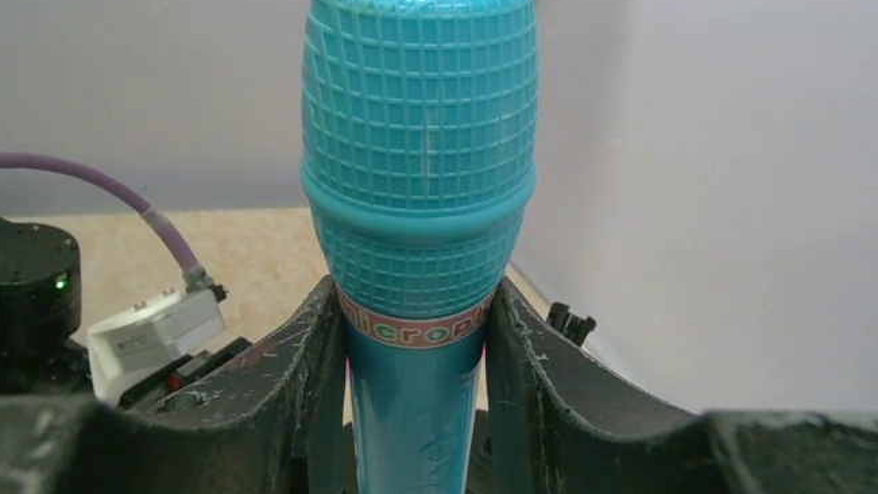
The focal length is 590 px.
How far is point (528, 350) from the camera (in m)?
0.10
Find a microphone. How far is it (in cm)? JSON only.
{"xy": [420, 37], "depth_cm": 8.3}
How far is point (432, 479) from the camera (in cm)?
14.6
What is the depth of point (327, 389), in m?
0.10
